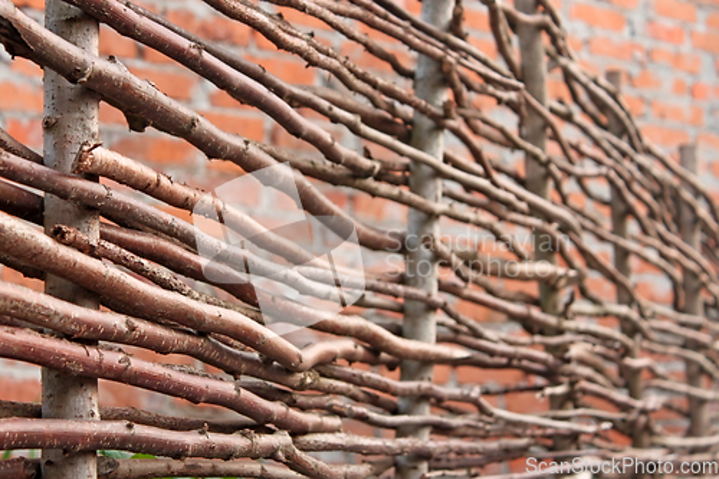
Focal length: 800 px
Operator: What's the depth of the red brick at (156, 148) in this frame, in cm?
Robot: It's roughly 217.1 cm from the lens.
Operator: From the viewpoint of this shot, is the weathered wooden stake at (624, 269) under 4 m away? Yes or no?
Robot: yes
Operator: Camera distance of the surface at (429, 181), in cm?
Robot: Estimated at 167.9 cm.
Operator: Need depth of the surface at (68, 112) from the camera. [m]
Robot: The depth is 1.257 m.
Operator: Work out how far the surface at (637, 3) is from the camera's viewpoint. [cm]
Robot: That's 282.5 cm.
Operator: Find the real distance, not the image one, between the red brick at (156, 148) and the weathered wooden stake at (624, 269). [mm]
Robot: 1305 mm or so.
